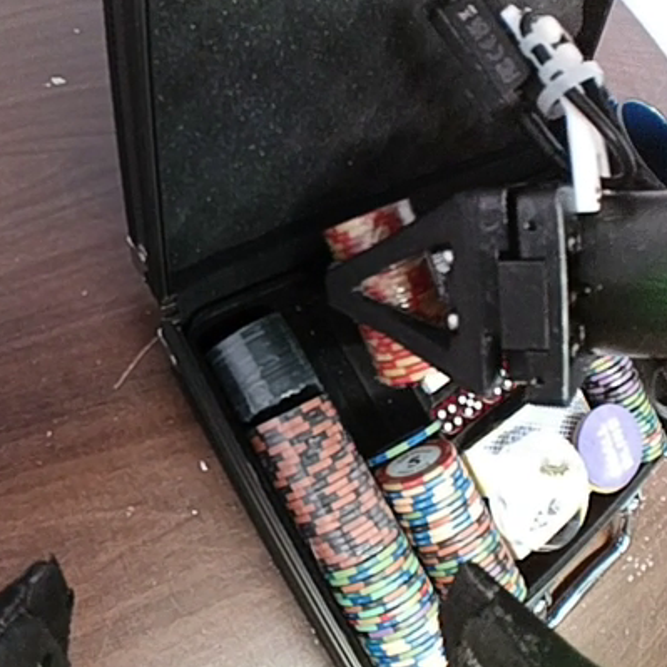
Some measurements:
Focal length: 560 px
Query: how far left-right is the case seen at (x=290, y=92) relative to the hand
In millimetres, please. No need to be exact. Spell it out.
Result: Right: twelve millimetres.
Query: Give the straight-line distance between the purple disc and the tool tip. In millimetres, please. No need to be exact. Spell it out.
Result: Two hundred fifty-five millimetres.
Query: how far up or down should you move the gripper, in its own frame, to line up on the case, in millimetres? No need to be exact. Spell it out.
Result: Up: seventy-six millimetres.
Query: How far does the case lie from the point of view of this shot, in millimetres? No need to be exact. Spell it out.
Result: Two hundred seven millimetres.
